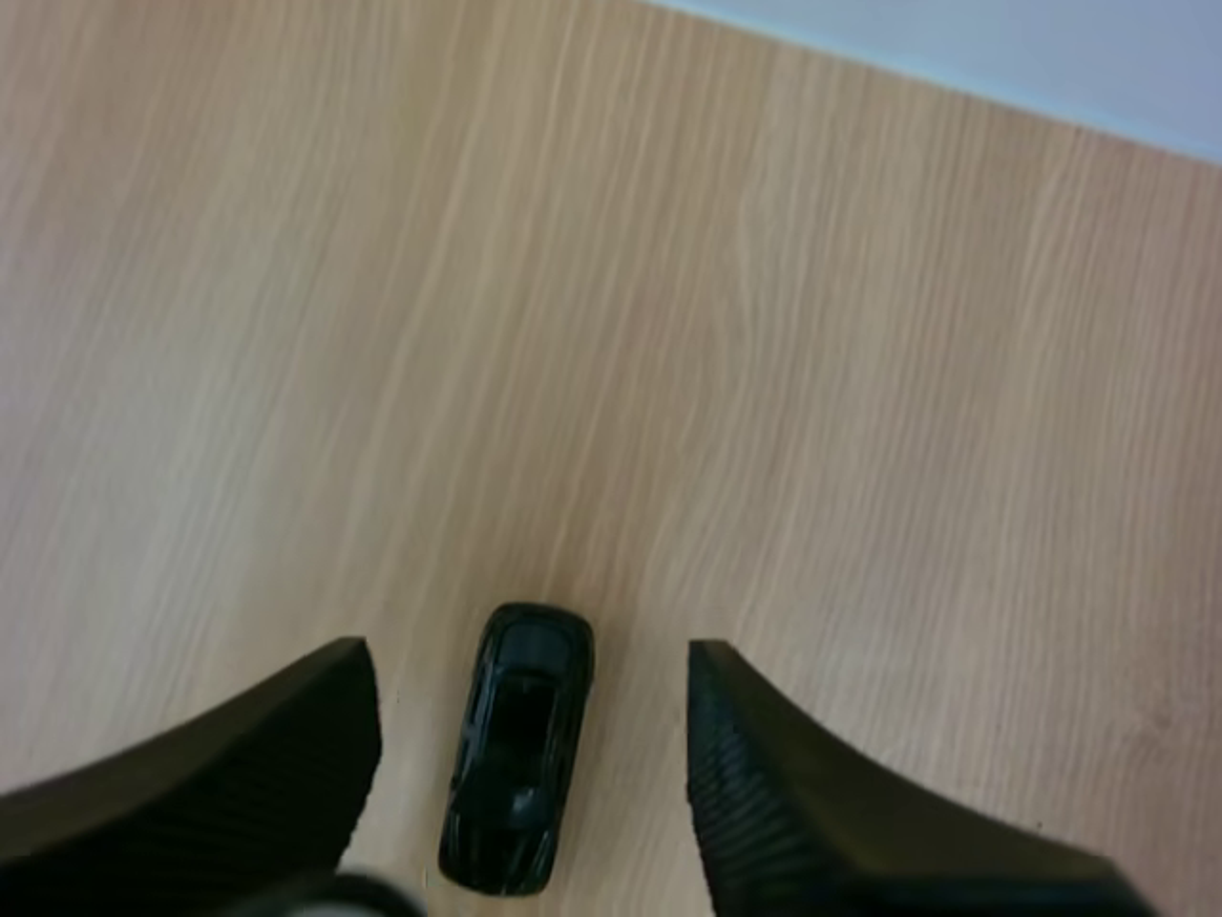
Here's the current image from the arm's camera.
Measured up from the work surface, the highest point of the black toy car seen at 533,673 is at 2.2 cm.
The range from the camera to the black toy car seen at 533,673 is 16.8 cm.
